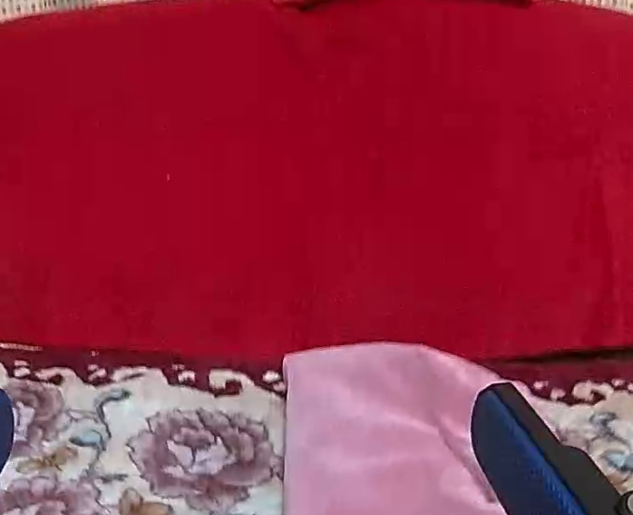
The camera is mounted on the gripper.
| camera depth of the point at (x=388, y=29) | 755 millimeters |
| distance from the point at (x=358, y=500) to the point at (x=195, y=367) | 329 millimeters |
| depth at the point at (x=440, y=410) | 403 millimeters |
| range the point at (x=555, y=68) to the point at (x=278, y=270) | 499 millimeters |
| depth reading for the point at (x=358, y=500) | 336 millimeters |
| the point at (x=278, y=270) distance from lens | 707 millimeters |
